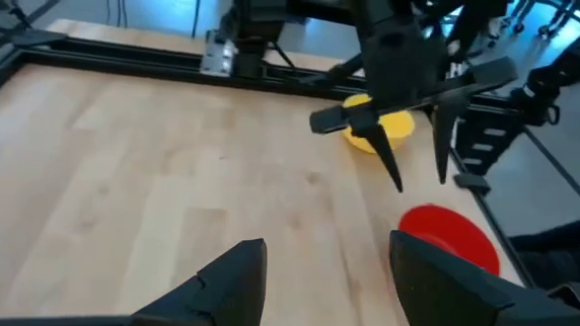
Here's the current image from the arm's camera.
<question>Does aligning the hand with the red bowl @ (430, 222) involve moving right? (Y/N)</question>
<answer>Y</answer>
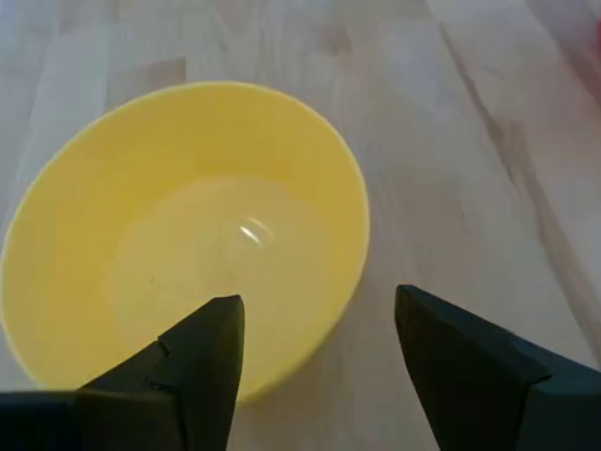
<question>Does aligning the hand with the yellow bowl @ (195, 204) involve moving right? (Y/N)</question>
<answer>N</answer>
